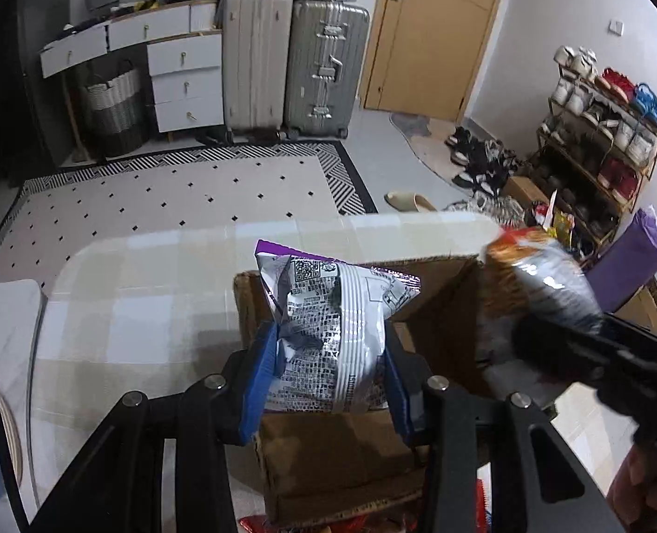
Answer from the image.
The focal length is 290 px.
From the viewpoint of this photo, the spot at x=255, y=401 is 8 centimetres away.
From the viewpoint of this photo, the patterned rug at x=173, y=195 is 114 centimetres away.
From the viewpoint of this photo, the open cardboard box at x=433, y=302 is 27 centimetres away.
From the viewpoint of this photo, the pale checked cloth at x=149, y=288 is 31 centimetres away.
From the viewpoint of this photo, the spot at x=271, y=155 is 140 centimetres away.
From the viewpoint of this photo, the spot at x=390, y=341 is 11 centimetres away.
